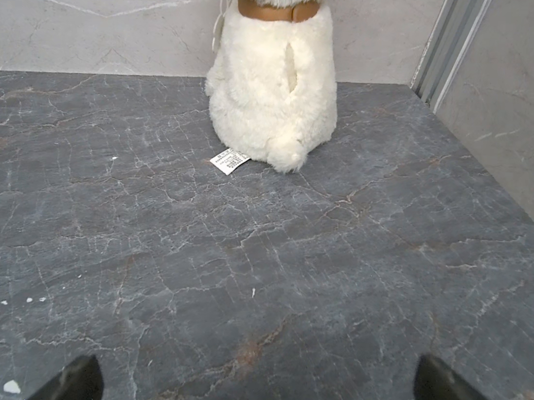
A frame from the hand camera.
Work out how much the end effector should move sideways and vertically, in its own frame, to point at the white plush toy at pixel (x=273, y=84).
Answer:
Right 0.2 in, then up 1.5 in
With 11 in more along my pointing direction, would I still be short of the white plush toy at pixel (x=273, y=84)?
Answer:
No
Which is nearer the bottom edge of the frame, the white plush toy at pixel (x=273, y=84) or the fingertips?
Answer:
The fingertips
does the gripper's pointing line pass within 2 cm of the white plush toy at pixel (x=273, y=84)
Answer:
No
